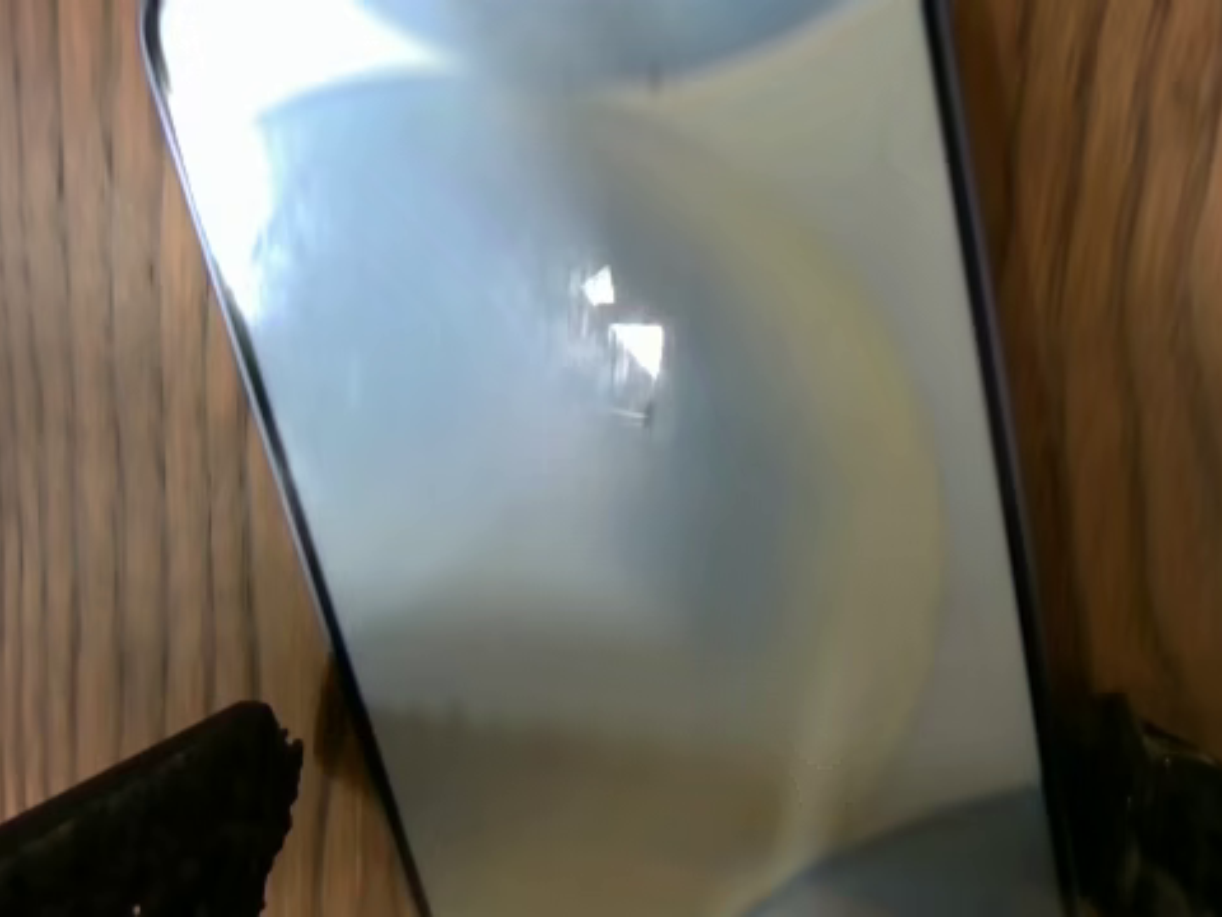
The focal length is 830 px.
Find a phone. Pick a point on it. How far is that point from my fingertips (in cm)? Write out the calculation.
Where the fingertips would meet: pixel (684, 753), depth ≈ 9.5 cm
Phone: pixel (584, 217), depth ≈ 8.7 cm
Forward = object depth - fingertip depth = 8.7 - 9.5 = -0.8 cm
Right of the fingertips ≈ -1.0 cm
Down from the fingertips ≈ -5.9 cm
Total distance = sqrt(forward^2 + right^2 + down^2) = sqrt((-0.8)^2 + (-1.0)^2 + (-5.9)^2) = 6.0 cm
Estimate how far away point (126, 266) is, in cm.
9.6
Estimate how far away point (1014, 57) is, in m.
0.086
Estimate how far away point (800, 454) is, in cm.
9.0
